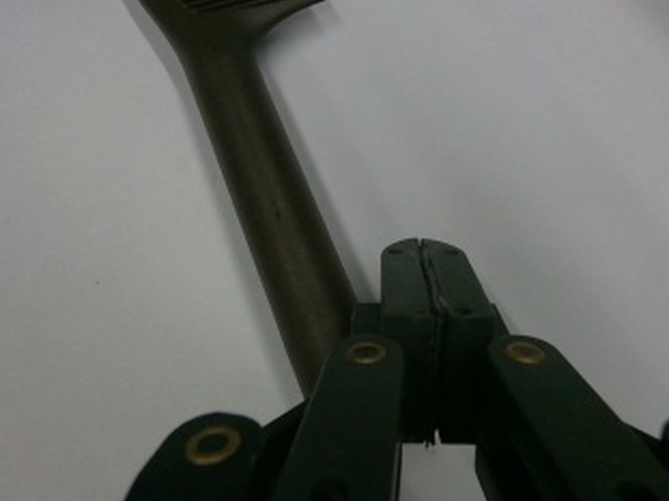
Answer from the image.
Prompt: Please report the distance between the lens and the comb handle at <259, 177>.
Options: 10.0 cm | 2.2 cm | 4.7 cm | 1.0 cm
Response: 10.0 cm

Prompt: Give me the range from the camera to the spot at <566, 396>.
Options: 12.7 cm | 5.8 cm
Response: 5.8 cm

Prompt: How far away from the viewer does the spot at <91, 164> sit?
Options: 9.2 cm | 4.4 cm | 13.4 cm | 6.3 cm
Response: 13.4 cm

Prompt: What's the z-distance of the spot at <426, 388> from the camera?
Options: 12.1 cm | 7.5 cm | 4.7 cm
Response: 7.5 cm

